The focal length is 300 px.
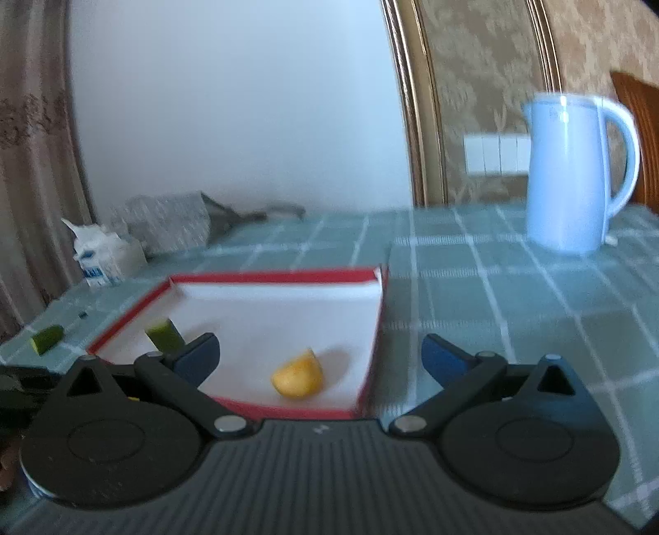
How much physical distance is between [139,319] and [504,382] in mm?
418

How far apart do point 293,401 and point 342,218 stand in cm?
45.5

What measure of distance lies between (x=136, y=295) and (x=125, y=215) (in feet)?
0.847

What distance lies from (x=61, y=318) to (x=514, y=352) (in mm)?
705

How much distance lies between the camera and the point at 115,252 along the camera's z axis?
51.0cm

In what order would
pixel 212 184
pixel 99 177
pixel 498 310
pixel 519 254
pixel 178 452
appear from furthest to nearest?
pixel 99 177, pixel 212 184, pixel 519 254, pixel 498 310, pixel 178 452

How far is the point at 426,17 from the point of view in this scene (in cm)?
49.1

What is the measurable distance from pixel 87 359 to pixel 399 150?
77.8 centimetres

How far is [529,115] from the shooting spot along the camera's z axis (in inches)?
14.10

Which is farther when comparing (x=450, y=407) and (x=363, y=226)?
(x=363, y=226)

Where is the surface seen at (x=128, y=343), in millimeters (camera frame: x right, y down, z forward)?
(-248, 108, 333)

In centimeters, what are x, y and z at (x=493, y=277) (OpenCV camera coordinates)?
(21.7, 2.1, 33.9)

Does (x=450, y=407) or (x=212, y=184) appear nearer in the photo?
(x=450, y=407)

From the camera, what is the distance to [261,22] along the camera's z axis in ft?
2.113

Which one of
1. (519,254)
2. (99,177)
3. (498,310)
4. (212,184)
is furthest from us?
(99,177)

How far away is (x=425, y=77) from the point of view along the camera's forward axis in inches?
21.77

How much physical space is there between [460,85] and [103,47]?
1.238 metres

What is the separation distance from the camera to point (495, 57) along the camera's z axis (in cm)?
49.2

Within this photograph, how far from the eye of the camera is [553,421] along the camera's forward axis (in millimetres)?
45

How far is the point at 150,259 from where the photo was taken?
0.626 metres

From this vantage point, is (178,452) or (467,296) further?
(467,296)

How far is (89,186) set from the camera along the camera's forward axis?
3.328ft

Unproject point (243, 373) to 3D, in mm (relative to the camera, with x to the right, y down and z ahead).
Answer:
(-72, 106, 270)
